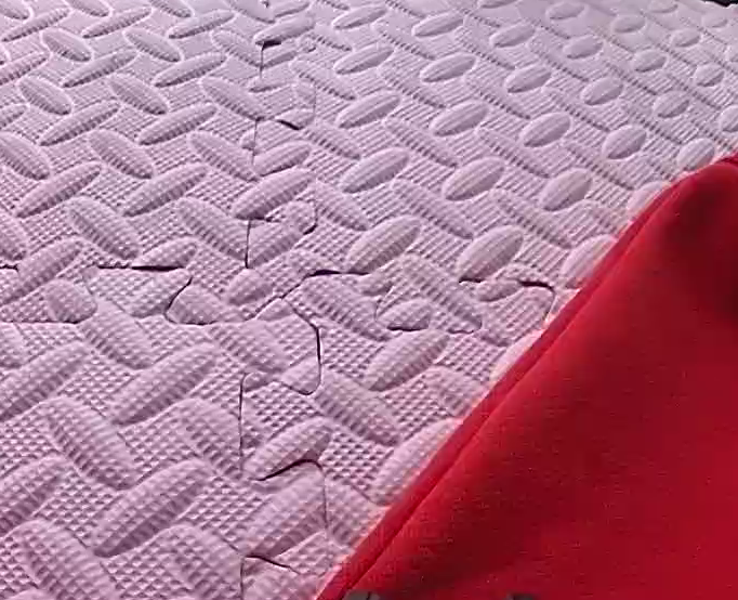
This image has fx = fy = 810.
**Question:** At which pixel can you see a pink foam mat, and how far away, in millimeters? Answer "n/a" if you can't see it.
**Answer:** (x=5, y=304), 236 millimeters

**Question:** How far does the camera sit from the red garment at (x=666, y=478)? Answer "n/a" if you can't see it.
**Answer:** 189 millimeters

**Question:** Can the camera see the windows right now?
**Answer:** Nope

